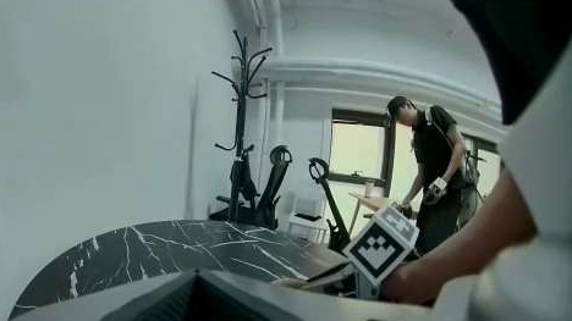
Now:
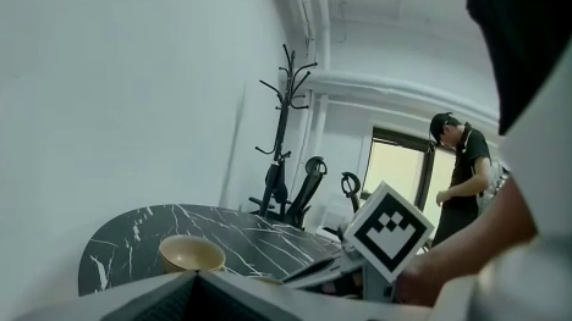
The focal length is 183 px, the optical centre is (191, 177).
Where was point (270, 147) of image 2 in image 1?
[231, 142]
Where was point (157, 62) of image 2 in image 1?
[86, 60]
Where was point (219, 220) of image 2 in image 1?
[182, 239]
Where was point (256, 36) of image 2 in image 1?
[204, 25]
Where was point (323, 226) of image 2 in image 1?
[295, 212]
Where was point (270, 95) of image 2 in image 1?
[225, 87]
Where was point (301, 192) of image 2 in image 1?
[268, 184]
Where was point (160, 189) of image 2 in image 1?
[112, 209]
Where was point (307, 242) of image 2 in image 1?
[286, 247]
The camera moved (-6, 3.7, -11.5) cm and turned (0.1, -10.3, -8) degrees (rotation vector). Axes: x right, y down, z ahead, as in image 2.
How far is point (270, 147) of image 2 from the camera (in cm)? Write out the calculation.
In image 1: (231, 142)
Lens distortion: small
Corrected for the turn = (231, 142) rotated by (-0.1, 10.3, 8) degrees = (272, 149)
Disparity in x = 272 - 270 = 2 px, too small to triangulate
Depth ≈ 195.2 cm
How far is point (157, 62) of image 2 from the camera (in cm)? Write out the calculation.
In image 1: (86, 60)
Lens distortion: too large to triangulate
Depth ≈ 69.0 cm
